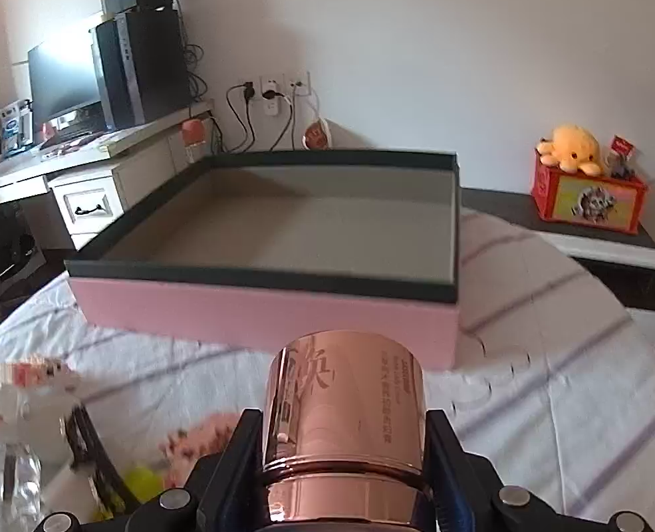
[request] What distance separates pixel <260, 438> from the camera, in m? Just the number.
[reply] 0.095
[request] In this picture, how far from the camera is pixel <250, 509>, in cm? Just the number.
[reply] 7.9
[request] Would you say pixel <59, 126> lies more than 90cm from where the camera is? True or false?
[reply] true
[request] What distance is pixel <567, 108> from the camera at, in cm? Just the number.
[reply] 104.4
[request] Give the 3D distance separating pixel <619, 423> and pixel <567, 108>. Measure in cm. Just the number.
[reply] 120.3
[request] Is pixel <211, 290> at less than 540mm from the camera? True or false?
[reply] true
